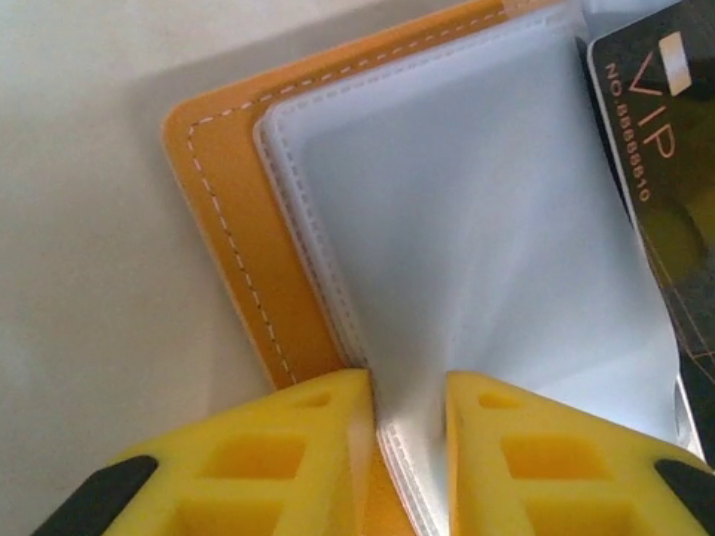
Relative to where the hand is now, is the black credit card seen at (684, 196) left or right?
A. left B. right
B. right

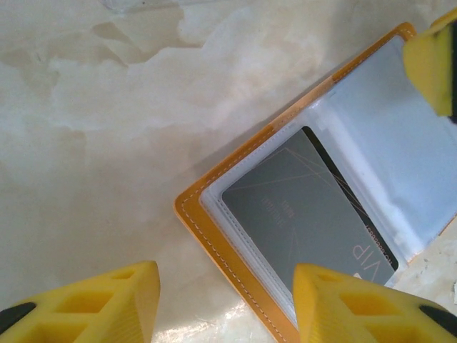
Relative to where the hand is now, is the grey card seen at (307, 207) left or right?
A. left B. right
B. right

